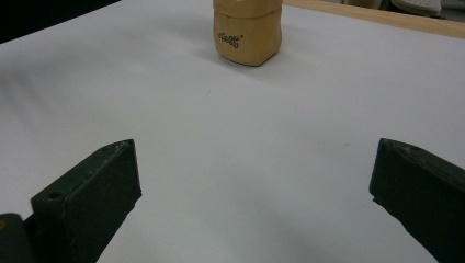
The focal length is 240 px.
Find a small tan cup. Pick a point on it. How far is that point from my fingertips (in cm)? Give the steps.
Where the fingertips would meet: pixel (251, 145), depth ≈ 11.2 cm
Small tan cup: pixel (247, 35), depth ≈ 25.9 cm
Forward = object depth − fingertip depth = 25.9 − 11.2 = 14.7 cm
Right of the fingertips ≈ 0.8 cm
Down from the fingertips ≈ -11.0 cm
Distance = √(forward² + right² + down²) = √(14.7² + 0.8² + (-11.0)²) = 18.4 cm
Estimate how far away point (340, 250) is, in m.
0.14
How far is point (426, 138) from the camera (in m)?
0.18
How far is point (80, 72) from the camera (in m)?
0.33
